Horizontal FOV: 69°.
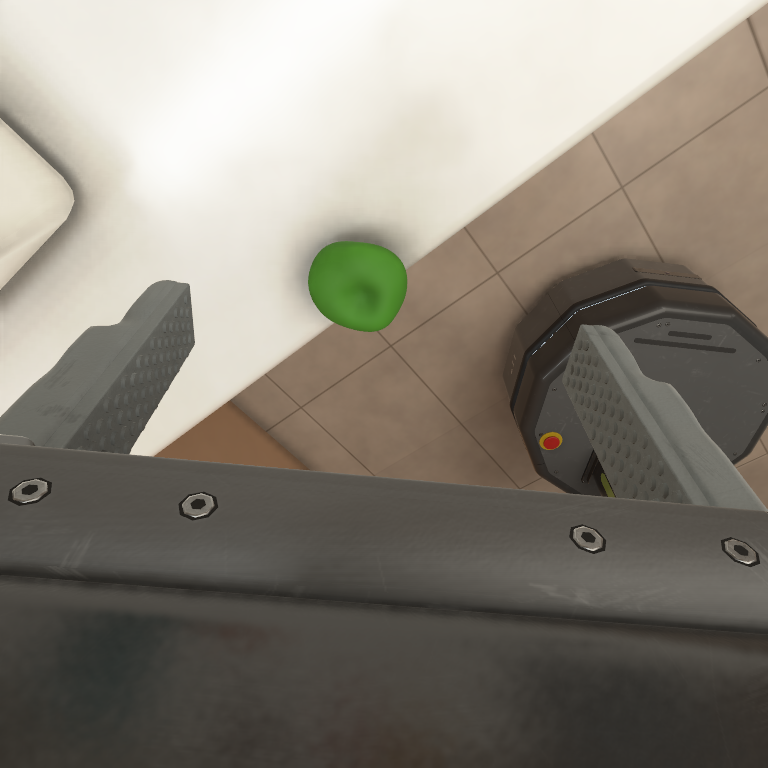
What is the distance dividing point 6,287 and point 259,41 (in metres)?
0.206

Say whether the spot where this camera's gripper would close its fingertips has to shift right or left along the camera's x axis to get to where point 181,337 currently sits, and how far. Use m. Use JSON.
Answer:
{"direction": "left", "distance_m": 0.055}

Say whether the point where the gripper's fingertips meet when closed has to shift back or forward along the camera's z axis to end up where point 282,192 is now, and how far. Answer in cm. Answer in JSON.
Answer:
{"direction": "forward", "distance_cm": 13.3}

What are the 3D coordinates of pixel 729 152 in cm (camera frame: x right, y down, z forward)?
(68.3, -45.7, 109.9)

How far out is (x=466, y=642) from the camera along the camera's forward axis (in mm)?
58

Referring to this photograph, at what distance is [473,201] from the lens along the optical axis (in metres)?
0.297

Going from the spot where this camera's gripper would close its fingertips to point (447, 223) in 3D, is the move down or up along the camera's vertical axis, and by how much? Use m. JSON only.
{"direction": "up", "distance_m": 0.073}

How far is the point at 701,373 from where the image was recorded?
3.531 feet

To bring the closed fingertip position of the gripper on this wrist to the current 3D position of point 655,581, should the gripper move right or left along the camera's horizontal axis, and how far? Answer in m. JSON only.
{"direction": "right", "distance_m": 0.033}

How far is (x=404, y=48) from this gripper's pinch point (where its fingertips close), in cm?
17.1

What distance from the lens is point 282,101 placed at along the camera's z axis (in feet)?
0.892

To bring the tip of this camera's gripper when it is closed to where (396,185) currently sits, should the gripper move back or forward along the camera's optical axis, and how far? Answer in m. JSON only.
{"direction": "forward", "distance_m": 0.130}

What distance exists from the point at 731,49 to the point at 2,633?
1317mm

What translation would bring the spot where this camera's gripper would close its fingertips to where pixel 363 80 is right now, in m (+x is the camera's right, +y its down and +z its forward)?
(-0.010, -0.131, 0.103)

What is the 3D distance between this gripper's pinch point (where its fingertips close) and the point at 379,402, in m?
1.281

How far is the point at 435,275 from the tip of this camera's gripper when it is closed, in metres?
1.115

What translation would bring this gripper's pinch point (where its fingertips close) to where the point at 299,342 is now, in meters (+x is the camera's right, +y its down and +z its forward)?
(-0.053, -0.011, 0.184)

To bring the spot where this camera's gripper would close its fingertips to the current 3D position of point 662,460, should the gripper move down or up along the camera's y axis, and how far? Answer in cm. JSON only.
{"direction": "down", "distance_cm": 3.0}

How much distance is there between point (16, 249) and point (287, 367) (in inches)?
44.83

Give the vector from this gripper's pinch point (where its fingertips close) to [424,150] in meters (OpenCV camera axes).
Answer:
(0.020, -0.104, 0.120)
